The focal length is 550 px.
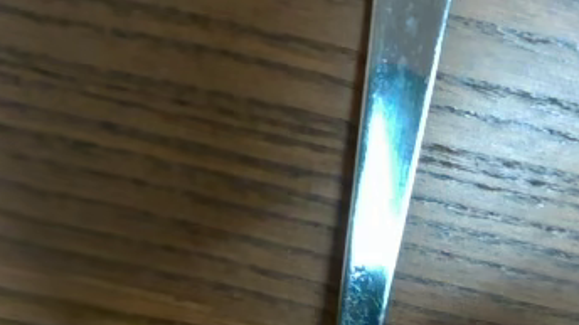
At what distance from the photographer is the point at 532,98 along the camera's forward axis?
8.3 centimetres

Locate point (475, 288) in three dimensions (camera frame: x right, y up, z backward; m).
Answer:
(0.031, -0.021, -0.088)

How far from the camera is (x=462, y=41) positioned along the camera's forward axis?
8.4 cm

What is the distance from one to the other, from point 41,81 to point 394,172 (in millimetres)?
58

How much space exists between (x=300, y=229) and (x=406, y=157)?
0.069 feet

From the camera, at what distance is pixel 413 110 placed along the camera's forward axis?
0.279ft

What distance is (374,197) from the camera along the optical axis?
3.43 inches

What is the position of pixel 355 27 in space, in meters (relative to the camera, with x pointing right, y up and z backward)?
(0.010, 0.021, -0.085)

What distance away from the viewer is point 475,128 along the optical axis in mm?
85

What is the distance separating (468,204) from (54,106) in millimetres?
68

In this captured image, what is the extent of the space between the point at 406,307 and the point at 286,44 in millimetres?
47

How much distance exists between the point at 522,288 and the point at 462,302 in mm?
10

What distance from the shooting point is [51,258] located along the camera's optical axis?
95 millimetres

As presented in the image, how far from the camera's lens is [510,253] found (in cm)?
8.7

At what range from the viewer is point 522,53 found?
0.083 meters

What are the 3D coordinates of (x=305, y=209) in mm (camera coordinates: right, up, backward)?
(3, -8, -89)

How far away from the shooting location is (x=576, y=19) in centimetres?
8.1
